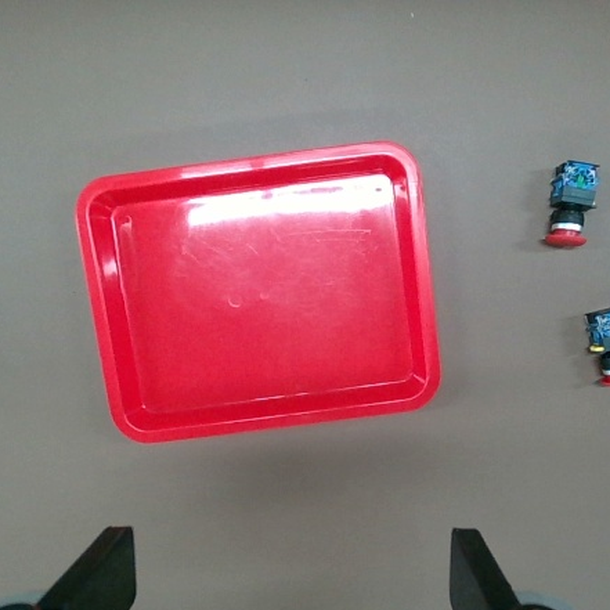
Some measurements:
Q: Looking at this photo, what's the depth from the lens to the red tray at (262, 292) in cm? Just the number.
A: 54.6
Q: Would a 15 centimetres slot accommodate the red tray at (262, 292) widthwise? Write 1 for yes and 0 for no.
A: 0
